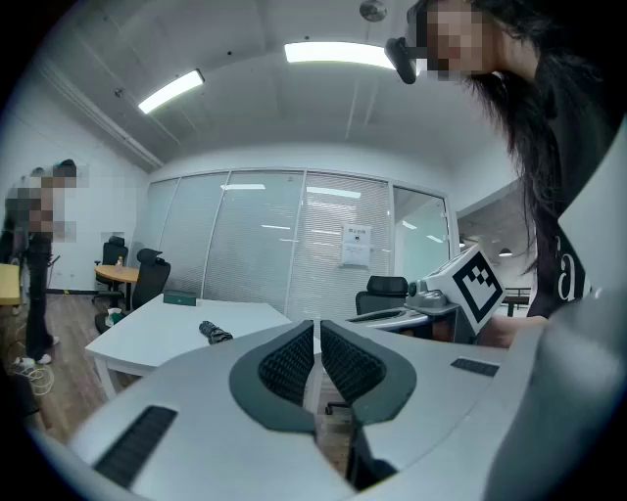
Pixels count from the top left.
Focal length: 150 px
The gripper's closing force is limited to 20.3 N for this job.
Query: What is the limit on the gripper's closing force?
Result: 20.3 N
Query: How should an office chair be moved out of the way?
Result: Hold the backrest and roll it gently
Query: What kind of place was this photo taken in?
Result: An indoor office space
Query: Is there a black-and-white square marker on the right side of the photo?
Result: Yes, a black-and-white square marker is visible on the right.
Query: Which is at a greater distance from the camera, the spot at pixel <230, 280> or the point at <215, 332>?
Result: the spot at pixel <230, 280>
